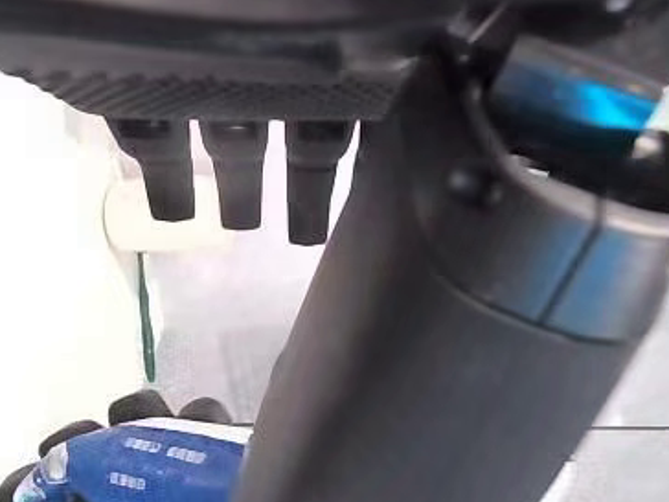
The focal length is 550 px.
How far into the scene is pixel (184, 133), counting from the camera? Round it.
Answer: Roughly 5 inches from the viewpoint.
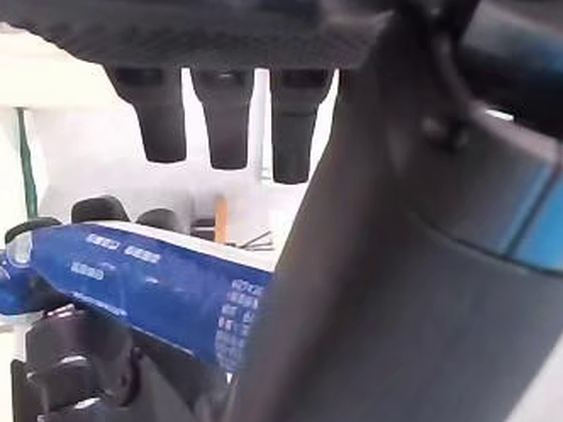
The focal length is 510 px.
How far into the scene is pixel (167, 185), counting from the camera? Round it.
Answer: Roughly 27 inches from the viewpoint.
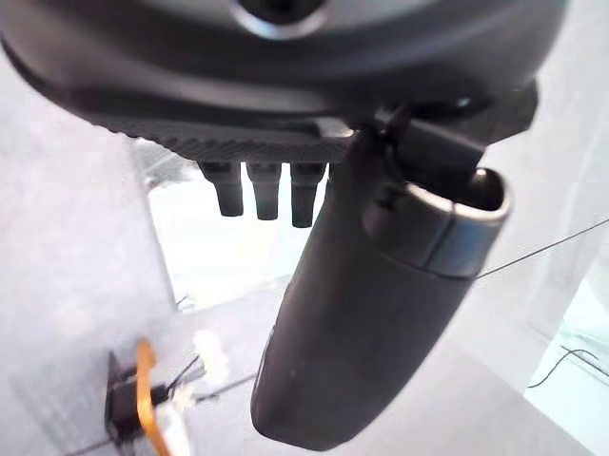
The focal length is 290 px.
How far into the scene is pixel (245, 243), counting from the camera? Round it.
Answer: Roughly 17 inches from the viewpoint.
